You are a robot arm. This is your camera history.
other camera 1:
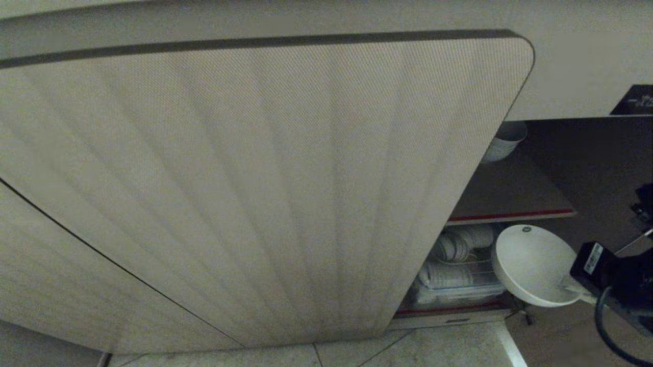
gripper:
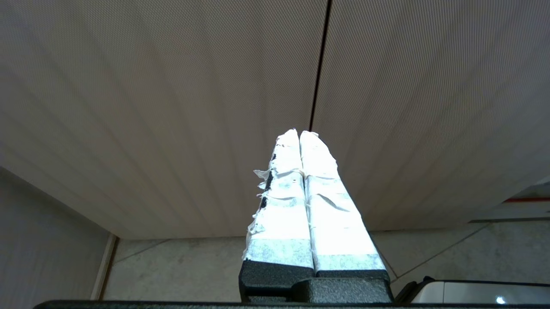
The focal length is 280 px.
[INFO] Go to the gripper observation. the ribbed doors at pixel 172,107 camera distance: 285 mm.
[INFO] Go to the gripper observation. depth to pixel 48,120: 296 mm.
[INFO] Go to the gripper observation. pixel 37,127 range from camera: 304 mm.
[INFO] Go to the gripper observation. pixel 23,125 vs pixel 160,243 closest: Pixel 23,125.
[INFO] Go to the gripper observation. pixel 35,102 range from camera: 272 mm.
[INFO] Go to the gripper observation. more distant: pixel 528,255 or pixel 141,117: Pixel 528,255.
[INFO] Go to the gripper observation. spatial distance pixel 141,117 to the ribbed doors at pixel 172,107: 40 mm.
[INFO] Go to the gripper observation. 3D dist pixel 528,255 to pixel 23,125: 1038 mm.
